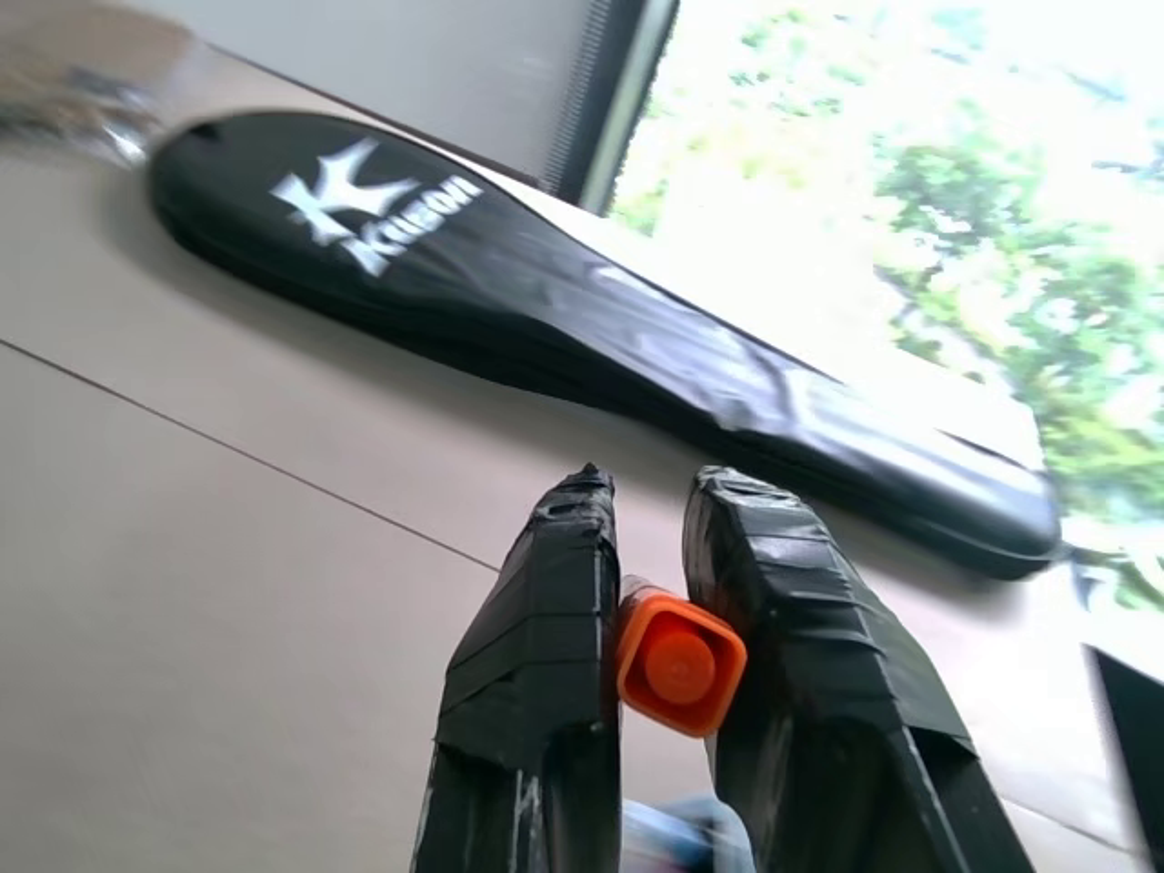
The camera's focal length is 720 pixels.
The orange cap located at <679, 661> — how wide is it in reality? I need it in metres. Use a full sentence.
In reality, the orange cap located at <679, 661> is 0.012 metres wide.
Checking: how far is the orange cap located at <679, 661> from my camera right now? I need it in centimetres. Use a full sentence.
The orange cap located at <679, 661> appears at a camera distance of 6.5 centimetres.
